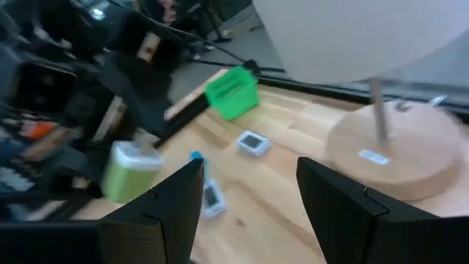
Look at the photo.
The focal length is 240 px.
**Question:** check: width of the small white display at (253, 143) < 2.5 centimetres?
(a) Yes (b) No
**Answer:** (b) No

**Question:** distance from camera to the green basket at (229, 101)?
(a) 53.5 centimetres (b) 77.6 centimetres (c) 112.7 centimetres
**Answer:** (a) 53.5 centimetres

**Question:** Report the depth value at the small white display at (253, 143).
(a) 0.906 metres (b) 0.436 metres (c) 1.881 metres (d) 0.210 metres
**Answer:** (b) 0.436 metres

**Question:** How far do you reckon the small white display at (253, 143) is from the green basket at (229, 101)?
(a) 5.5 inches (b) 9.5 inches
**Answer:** (a) 5.5 inches

